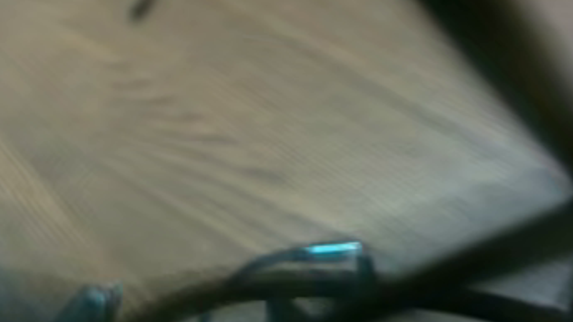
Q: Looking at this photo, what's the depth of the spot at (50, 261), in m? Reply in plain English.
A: About 0.390m from the camera.
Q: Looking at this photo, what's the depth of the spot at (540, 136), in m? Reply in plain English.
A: About 0.343m from the camera.
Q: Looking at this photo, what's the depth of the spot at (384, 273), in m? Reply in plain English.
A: About 0.333m from the camera.
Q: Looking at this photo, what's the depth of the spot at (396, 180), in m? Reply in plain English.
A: About 0.352m from the camera.
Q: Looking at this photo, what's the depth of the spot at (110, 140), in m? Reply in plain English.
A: About 0.417m from the camera.
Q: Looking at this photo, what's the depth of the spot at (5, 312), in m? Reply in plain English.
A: About 0.382m from the camera.
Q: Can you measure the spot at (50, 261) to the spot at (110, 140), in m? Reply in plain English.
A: That's roughly 0.103m.
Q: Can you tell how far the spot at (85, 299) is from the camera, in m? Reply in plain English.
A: Looks like 0.371m.
